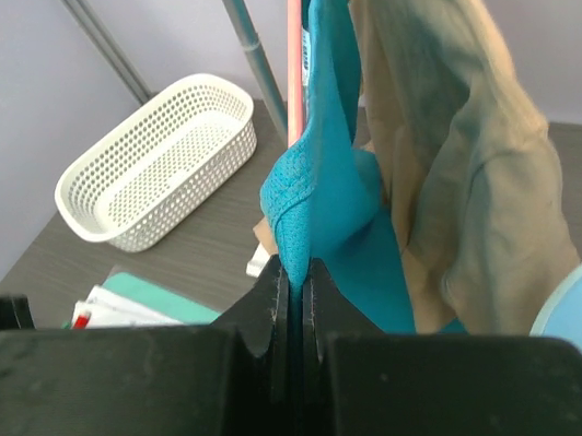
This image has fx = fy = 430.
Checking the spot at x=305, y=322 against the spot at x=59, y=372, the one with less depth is the spot at x=59, y=372.
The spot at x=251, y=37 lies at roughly 48.3 cm from the camera.
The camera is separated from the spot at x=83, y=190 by 78.7 cm.
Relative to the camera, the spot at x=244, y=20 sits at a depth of 46.6 cm.
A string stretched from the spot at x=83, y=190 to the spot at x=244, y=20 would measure 48.7 cm.
